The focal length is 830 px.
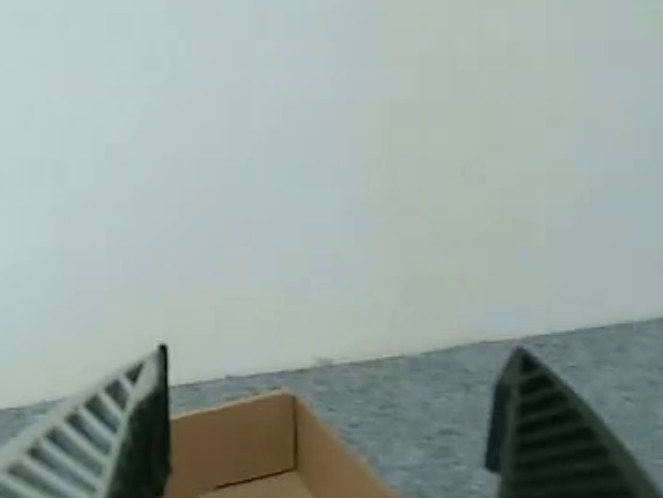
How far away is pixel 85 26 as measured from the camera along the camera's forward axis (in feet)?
1.796

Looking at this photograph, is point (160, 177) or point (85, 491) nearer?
point (85, 491)

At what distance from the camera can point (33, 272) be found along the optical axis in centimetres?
62.6

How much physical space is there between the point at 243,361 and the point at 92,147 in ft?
0.734

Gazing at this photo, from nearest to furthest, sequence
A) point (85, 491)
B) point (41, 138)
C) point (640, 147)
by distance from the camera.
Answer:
point (85, 491) < point (41, 138) < point (640, 147)

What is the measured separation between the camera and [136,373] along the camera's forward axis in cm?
11.8

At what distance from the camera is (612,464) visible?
0.326 ft

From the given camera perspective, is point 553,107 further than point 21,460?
Yes

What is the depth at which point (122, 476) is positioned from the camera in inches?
3.77

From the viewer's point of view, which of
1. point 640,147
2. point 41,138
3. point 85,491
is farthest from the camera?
point 640,147

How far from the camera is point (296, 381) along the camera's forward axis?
27.33 inches

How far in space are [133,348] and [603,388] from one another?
0.375 m

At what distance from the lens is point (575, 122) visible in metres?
0.683

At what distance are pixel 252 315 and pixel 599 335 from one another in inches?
11.86

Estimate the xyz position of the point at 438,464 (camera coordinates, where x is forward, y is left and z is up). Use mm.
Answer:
(599, -74, -151)

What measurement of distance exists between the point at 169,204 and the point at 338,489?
250mm

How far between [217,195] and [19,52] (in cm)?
18.0

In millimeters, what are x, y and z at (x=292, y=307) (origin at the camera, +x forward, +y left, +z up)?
(700, 33, -50)

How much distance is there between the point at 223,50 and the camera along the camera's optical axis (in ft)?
1.909

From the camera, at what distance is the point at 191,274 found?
2.165 feet

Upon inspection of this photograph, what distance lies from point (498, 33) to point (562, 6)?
2.01 inches

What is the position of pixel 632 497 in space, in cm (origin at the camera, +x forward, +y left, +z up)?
(9.4, -3.2, -2.7)

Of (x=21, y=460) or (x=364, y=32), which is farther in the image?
(x=364, y=32)
